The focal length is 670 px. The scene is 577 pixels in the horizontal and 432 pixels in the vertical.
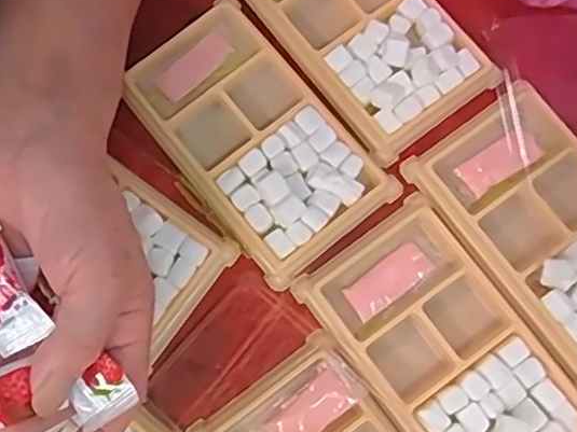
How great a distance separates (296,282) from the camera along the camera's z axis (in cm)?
32.2

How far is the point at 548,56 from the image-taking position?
1.199 feet

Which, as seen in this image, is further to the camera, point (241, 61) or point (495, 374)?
point (241, 61)

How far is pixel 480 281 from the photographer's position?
323mm

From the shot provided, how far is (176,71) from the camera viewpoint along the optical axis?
0.344 meters

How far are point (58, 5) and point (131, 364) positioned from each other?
157 mm

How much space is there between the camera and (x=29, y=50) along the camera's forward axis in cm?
27.5

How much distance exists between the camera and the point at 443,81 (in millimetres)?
339

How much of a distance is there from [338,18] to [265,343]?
0.561 feet

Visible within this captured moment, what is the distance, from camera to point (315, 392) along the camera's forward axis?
30.4 cm

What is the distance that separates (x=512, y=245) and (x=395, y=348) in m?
0.079

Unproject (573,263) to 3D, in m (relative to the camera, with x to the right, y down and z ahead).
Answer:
(0.134, 0.022, 0.324)

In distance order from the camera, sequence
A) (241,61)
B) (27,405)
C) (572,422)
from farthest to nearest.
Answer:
(241,61), (572,422), (27,405)

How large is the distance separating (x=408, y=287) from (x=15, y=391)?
0.180 meters

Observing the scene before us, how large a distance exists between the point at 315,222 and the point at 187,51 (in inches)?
4.50

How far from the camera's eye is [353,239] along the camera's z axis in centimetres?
33.5

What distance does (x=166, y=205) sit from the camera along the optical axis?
1.062 feet

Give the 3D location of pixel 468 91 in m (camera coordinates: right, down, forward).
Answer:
(0.090, -0.063, 0.341)

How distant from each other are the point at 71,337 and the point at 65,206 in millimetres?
50

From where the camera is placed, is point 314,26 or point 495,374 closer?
point 495,374

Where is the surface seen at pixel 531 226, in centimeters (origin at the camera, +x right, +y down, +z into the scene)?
(11.8, 0.5, 33.3)

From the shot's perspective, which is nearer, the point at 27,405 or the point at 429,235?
the point at 27,405

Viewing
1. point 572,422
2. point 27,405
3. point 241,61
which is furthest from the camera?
point 241,61
